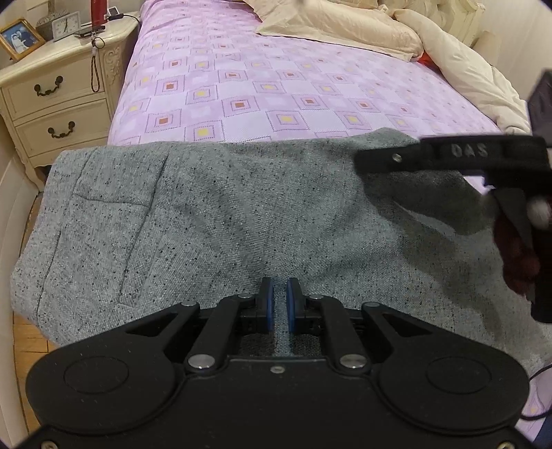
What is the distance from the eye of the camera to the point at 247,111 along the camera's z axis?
0.826ft

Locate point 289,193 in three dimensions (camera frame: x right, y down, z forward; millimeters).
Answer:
(7, -21, 170)

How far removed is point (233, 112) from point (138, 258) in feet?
0.598

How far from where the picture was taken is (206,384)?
51 millimetres

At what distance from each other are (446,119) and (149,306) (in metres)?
0.529

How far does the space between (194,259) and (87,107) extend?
0.799 meters

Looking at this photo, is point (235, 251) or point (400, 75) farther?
point (400, 75)

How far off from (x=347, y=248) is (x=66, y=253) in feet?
0.604

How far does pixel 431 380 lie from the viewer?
4.6cm

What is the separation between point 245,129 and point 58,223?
183 millimetres

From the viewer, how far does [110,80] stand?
538 millimetres

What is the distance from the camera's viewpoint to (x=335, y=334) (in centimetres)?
7.2

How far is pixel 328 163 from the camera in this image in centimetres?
18.7

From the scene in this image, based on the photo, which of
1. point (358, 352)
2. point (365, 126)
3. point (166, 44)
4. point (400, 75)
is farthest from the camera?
point (400, 75)

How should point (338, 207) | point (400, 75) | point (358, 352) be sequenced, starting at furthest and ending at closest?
1. point (400, 75)
2. point (338, 207)
3. point (358, 352)

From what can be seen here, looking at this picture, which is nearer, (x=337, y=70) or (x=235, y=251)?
(x=235, y=251)

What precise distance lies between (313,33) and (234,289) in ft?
2.198

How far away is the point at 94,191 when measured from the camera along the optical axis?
0.469 feet

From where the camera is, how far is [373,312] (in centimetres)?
8.7

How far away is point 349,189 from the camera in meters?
0.181

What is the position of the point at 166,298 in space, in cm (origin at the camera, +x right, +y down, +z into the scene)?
(-5.9, 3.8, 12.2)

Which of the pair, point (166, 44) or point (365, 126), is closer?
point (365, 126)

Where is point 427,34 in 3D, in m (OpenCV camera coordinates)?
(0.549, -0.706, 0.634)
